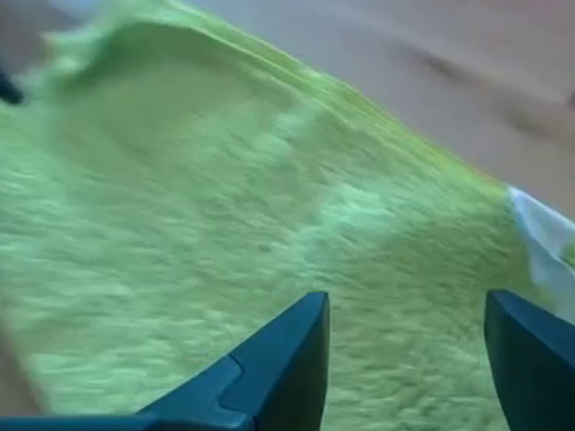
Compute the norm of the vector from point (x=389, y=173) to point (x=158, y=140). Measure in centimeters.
10.5 cm.
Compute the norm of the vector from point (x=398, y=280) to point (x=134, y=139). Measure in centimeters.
13.6 cm.
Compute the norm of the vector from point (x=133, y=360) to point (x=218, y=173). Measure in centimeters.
7.2 cm.
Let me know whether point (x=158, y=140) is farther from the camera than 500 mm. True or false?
False.
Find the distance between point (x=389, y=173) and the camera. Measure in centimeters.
15.8 cm.
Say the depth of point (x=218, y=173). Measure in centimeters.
19.3 cm.
